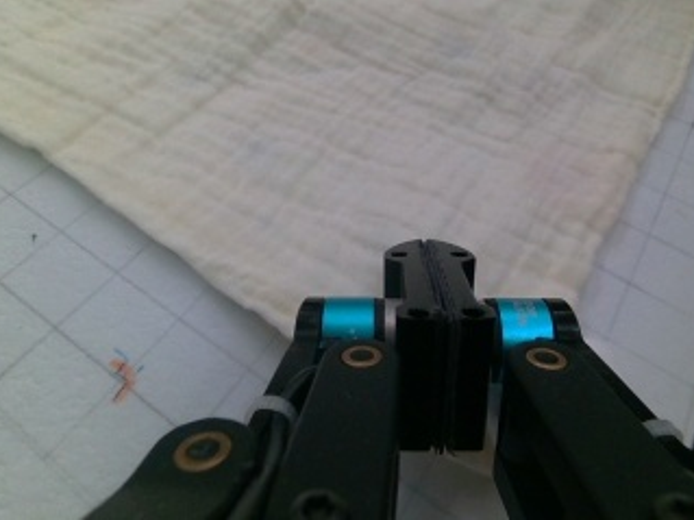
farther from camera (the spot at (353,72) vs the spot at (562,381)): the spot at (353,72)
direct distance the spot at (103,112)–the spot at (264,384): 4.4 in
the spot at (264,384) depth from viewpoint: 4.5 in
